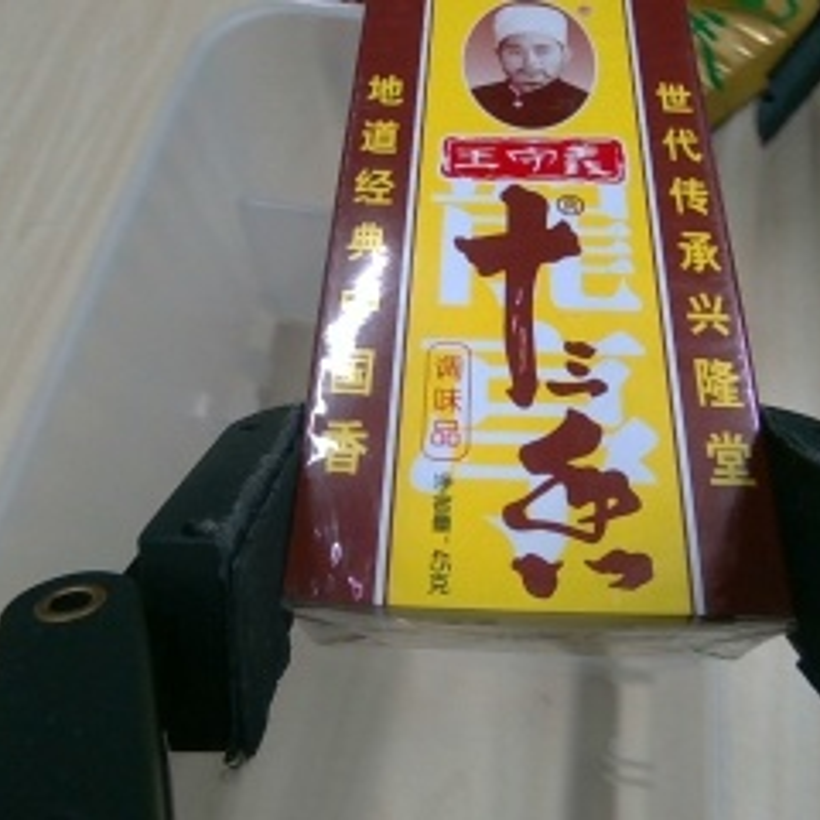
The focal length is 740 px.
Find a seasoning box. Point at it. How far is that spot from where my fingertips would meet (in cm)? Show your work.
Where the fingertips would meet: at (524, 459), depth ≈ 11.4 cm
Seasoning box: at (534, 503), depth ≈ 8.6 cm
Forward = object depth - fingertip depth = 8.6 - 11.4 = -2.8 cm
Right of the fingertips ≈ -0.1 cm
Down from the fingertips ≈ 0.3 cm
Straight-line distance = √(forward² + right² + down²) = √((-2.8)² + (-0.1)² + 0.3²) = 2.8 cm
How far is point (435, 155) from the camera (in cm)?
11.4
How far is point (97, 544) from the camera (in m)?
0.164
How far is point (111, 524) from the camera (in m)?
0.169
